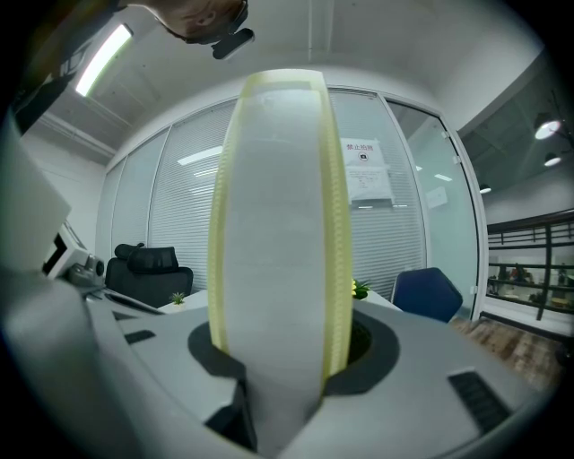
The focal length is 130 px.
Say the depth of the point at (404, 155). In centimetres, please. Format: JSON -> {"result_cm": 77.2}
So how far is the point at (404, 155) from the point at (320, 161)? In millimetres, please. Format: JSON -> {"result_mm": 1221}
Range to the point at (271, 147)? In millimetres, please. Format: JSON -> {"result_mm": 61}
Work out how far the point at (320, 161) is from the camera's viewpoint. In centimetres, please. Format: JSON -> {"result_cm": 6.2}
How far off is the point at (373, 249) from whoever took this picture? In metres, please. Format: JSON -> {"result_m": 0.729}
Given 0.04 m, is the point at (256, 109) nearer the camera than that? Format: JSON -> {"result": false}
